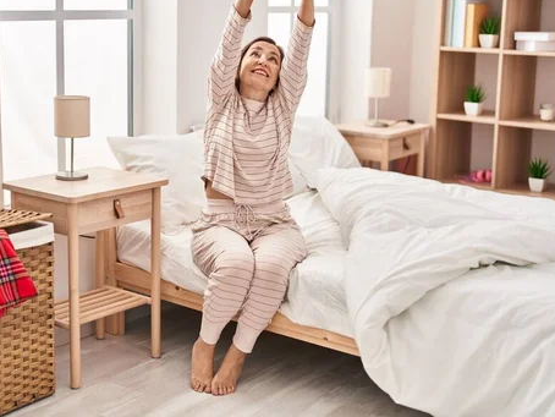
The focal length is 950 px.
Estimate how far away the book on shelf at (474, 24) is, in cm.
463.7
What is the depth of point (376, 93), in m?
4.602
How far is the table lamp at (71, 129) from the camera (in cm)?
315.0
